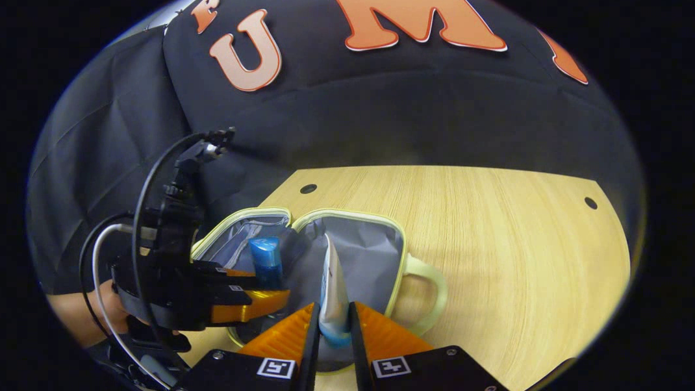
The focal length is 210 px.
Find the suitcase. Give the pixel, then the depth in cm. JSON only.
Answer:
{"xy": [397, 235], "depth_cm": 33.0}

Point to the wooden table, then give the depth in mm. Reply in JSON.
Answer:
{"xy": [497, 248], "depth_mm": 301}

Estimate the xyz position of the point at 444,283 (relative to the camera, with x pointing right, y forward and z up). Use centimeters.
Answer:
(15.8, 27.8, -15.3)

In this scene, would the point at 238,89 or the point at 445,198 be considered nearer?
the point at 445,198

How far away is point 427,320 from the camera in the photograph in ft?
0.778

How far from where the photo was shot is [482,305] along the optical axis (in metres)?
0.225

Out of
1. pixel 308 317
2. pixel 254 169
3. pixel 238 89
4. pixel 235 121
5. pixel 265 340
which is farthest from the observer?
pixel 254 169

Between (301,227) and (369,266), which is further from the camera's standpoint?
(301,227)

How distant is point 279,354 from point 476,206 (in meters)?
0.471

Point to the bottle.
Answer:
[267, 261]

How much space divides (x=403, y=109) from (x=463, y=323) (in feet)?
1.639

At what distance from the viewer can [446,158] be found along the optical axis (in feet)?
1.681

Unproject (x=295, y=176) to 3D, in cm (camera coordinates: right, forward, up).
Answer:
(-18.7, 73.3, 7.8)

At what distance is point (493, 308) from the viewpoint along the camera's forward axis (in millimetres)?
212

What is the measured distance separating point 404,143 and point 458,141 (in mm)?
144

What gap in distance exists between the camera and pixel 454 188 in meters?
0.475

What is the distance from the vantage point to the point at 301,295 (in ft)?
1.039

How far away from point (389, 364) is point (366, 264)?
0.311 meters

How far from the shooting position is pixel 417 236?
1.259 feet

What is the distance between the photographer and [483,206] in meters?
0.399
